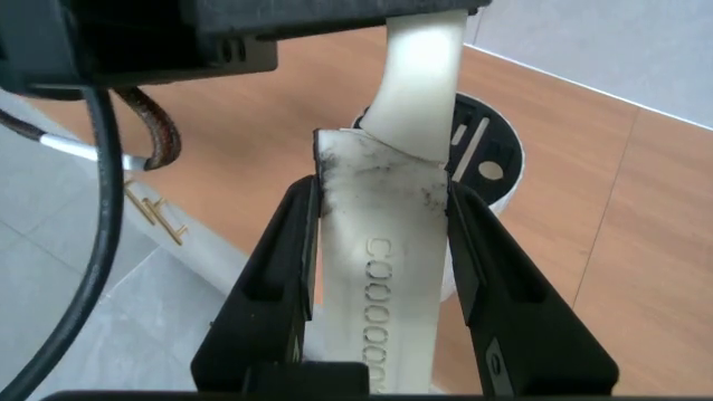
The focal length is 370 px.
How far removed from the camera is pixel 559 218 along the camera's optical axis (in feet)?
1.67

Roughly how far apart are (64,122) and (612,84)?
3.152ft

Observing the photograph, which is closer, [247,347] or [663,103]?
[247,347]

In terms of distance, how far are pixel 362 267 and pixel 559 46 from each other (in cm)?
68.4

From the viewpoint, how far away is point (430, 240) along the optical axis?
12.8 cm

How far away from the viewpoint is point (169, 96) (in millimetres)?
674

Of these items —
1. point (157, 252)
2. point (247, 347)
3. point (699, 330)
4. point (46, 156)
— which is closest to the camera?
point (247, 347)

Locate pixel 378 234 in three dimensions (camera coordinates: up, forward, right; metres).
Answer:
(-0.012, 0.127, 0.007)

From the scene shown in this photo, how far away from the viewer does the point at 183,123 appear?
0.62m

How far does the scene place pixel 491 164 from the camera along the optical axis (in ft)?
0.99

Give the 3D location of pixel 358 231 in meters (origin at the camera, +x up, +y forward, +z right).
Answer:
(-0.011, 0.128, 0.000)

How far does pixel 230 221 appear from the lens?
0.50 metres

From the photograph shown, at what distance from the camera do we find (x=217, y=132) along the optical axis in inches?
24.14

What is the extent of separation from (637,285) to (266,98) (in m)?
0.63

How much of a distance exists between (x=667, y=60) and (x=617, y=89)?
77 millimetres

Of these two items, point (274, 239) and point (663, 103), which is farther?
point (663, 103)

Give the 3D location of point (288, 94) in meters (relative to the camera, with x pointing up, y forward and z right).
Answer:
(0.199, 0.680, -0.127)

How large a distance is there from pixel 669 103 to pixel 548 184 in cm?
27.0

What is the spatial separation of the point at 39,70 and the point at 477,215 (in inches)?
4.76

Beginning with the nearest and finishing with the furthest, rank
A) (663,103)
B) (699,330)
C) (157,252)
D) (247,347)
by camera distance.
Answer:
(247,347)
(699,330)
(663,103)
(157,252)

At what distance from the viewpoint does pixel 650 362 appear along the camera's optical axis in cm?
39.0

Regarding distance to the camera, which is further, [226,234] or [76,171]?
[76,171]

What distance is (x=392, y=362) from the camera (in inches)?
5.47
